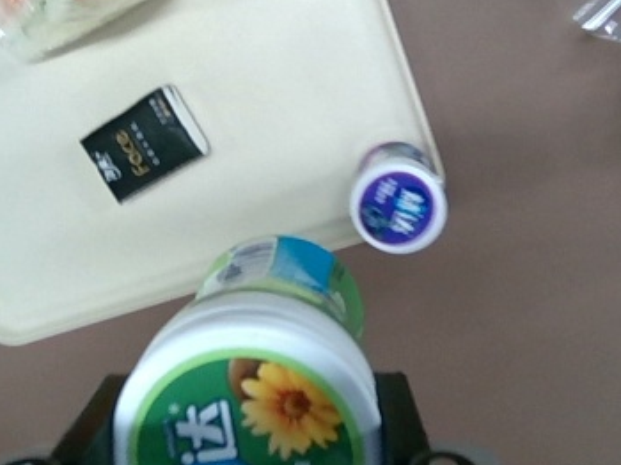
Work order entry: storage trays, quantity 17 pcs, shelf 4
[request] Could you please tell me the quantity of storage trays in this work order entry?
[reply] The quantity of storage trays is 17 pcs.
[request] Which of the purple-lidded gum bottle near x=398, y=201 and the surface at x=432, y=339 is the camera farther from? Reply in plain English.
[reply] The surface at x=432, y=339 sits farther back.
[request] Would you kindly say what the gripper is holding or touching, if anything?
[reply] The gripper appears to be holding a white-lidded container with a green label.
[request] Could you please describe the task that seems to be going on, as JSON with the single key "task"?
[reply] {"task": "moving a held container to or from a tray"}
[request] How far is the cream-beige tray near x=275, y=57 from where the picture was taken? Reply in plain English.
[reply] Looks like 45.9cm.
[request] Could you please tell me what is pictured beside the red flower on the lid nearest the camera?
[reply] The flower is yellow-orange, beside something brown.
